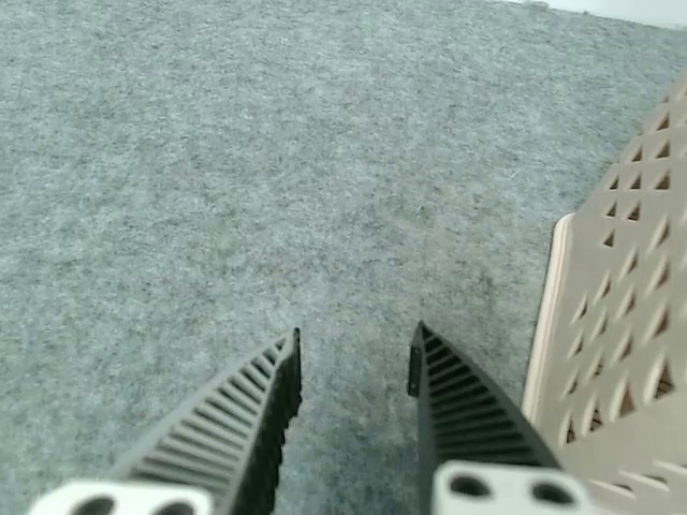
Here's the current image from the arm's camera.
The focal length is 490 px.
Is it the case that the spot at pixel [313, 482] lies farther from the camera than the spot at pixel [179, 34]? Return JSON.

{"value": false}

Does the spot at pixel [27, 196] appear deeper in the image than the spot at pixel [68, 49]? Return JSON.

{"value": false}

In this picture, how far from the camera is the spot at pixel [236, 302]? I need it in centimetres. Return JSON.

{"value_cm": 18.4}

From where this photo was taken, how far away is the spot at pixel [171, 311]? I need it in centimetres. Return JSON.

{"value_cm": 17.8}

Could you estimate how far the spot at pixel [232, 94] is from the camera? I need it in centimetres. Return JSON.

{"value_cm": 23.3}

